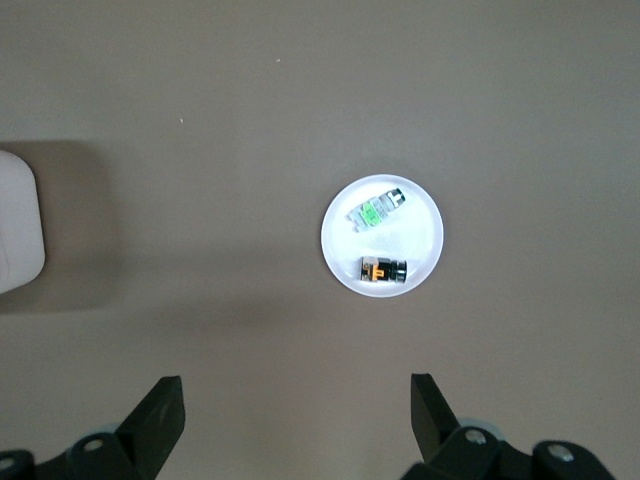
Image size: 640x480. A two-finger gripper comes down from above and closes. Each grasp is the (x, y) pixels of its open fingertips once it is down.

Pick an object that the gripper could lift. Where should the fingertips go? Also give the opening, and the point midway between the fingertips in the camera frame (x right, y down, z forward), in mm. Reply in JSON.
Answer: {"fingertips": [[349, 294], [375, 248]], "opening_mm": 81, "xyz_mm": [61, 46, 591]}

